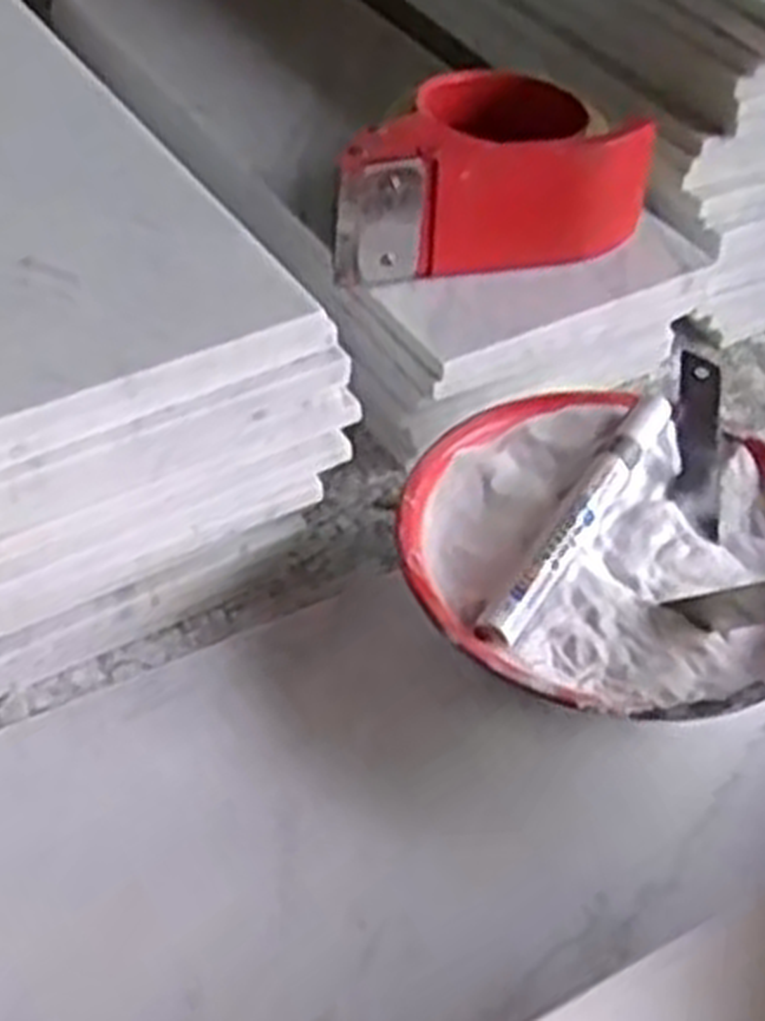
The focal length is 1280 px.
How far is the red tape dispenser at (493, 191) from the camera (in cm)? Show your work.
Opposite edges: (338, 187), (652, 152)
Actual span parallel to the image plane ≈ 14.5 cm
Span in pixels = √((652 − 338)² + (187 − 152)²) = 316 px
Distance = focal length × actual span ÷ span in pixels = 1280 × 14.5 ÷ 316 = 58.7 cm
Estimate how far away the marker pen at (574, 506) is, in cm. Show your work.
Opposite edges: (665, 396), (490, 640)
Actual span parallel to the image plane ≈ 11.6 cm
Span in pixels = √((665 − 490)² + (640 − 396)²) = 300 px
Distance = focal length × actual span ÷ span in pixels = 1280 × 11.6 ÷ 300 = 49.5 cm
